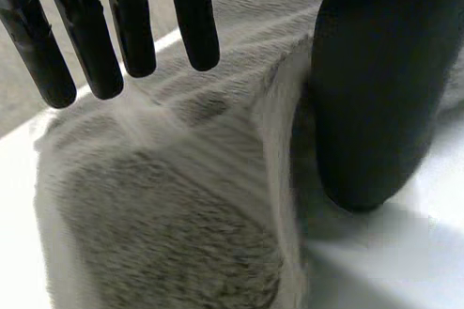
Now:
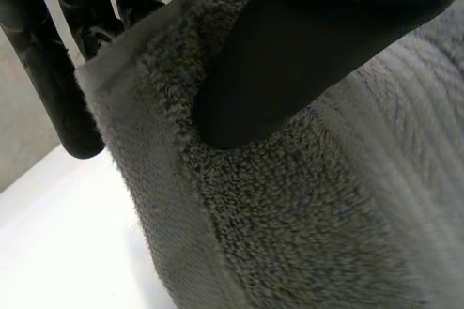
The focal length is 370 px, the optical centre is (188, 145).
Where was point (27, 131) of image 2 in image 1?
out of view
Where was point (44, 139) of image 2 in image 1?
out of view
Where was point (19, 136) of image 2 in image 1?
out of view
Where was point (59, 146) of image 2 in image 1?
out of view
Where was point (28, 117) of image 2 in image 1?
out of view
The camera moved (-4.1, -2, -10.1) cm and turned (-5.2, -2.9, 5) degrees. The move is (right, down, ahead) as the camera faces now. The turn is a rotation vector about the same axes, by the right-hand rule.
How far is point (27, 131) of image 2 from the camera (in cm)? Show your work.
Match in image 1: out of view, so can't triangulate
Estimated depth ≈ 63.2 cm
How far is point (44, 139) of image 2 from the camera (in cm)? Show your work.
Match in image 1: out of view, so can't triangulate
Estimated depth ≈ 64.6 cm
